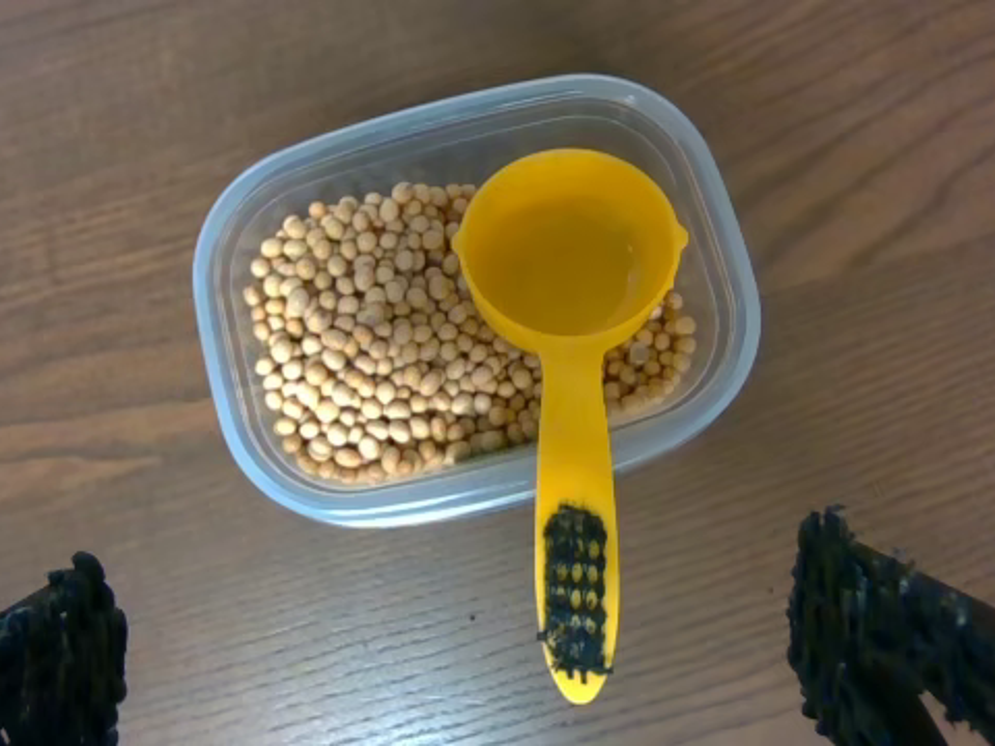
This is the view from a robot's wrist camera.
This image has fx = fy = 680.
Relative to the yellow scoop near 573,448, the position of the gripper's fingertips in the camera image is lower.
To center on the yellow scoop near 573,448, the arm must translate right.
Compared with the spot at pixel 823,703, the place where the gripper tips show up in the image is higher.
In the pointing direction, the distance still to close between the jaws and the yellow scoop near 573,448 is 9 cm.
